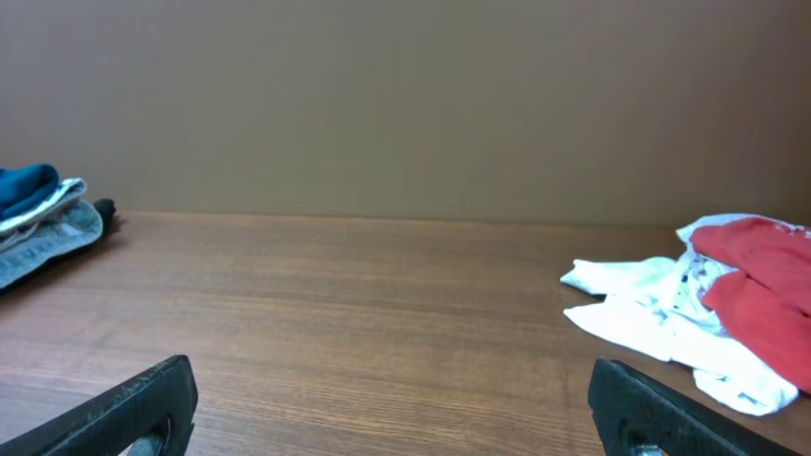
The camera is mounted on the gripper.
| the red cloth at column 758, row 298 left-right relation to gripper | right |
| the red cloth offset from the jaw tips along pointing direction | 24.7cm |
